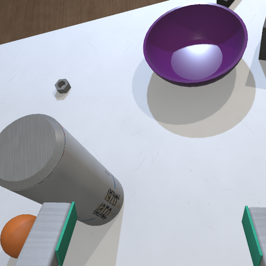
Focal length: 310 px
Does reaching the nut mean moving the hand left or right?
Left.
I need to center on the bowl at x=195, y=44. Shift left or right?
Right.
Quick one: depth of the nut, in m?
0.386 metres.
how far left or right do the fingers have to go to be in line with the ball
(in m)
Left 0.128 metres.
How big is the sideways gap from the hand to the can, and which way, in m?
Left 0.065 metres.
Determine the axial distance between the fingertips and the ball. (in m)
0.085 metres.
